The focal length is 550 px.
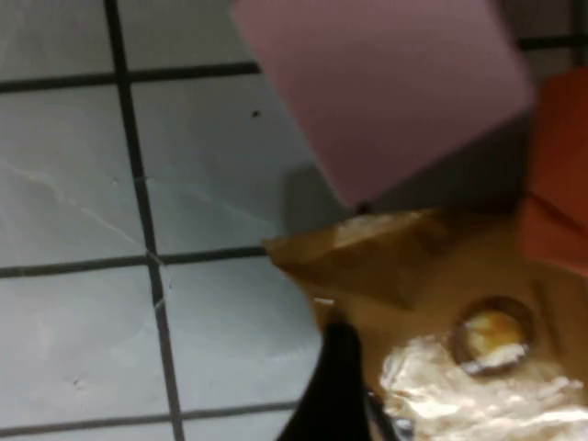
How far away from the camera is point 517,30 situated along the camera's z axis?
0.395 feet

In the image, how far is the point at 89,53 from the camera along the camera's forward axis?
0.119 metres

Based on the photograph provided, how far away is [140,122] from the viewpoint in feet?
0.402

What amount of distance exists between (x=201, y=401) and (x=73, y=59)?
8.5 centimetres

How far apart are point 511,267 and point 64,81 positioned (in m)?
0.102

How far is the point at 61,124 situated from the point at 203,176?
32 millimetres

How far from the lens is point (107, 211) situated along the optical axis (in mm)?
126

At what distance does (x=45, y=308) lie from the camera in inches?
5.11

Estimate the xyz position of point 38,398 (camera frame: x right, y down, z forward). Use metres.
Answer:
(-0.062, 0.042, 0.137)

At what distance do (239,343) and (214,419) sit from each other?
21 mm

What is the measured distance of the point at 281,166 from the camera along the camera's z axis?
0.416ft

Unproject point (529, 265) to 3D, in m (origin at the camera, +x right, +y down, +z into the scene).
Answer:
(0.049, 0.008, 0.114)

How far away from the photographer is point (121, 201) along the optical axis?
0.126 m

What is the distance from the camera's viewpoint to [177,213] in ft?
0.418

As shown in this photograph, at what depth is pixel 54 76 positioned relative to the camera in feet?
0.392

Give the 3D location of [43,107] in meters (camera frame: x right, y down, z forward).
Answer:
(-0.053, -0.026, 0.121)

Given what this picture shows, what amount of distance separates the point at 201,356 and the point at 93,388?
2.8 centimetres

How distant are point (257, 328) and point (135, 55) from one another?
68 mm
